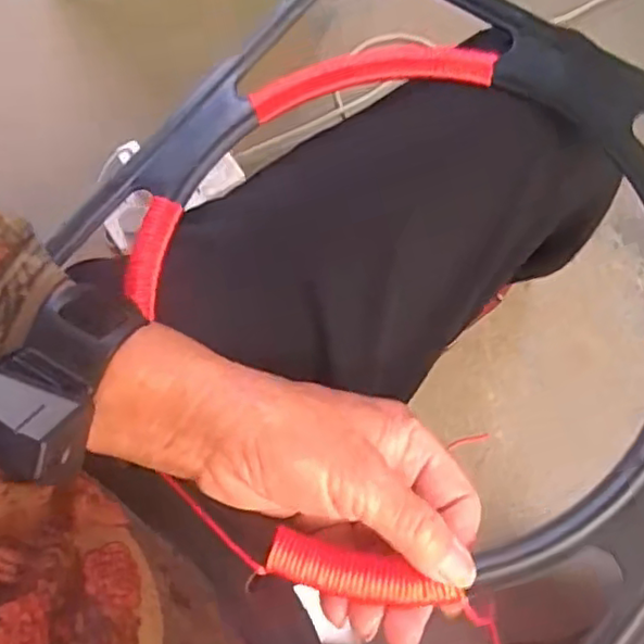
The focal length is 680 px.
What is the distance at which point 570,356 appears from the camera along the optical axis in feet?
2.728

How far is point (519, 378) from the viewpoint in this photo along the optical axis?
0.845 meters

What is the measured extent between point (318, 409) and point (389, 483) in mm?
39

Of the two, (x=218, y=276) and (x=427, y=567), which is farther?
(x=218, y=276)

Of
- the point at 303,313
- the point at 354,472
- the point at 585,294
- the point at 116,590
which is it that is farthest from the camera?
the point at 585,294

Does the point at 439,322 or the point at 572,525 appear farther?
the point at 439,322

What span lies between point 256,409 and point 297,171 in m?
0.163

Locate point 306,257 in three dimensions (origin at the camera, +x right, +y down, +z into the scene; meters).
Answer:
(-0.008, -0.033, 0.348)

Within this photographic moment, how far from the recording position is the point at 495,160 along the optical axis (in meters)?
0.344

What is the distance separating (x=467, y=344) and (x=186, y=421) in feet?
2.110

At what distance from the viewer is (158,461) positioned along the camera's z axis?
28.7cm

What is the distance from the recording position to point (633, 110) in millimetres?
332

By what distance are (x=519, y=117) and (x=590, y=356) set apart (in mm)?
544

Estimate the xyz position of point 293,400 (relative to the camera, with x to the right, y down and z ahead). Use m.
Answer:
(-0.011, 0.031, 0.271)

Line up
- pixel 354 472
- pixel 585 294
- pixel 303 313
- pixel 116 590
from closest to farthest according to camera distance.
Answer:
pixel 116 590, pixel 354 472, pixel 303 313, pixel 585 294

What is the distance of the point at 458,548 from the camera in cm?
27.2

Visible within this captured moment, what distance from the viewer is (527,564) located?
0.905 ft

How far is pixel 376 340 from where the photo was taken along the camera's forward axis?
0.356 meters

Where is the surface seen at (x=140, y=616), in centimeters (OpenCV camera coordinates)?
(-6.2, 10.1, 23.2)

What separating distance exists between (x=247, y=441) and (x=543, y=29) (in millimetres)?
267

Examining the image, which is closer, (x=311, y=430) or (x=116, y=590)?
(x=116, y=590)

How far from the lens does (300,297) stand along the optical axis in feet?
1.137

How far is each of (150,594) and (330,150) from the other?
24.4cm
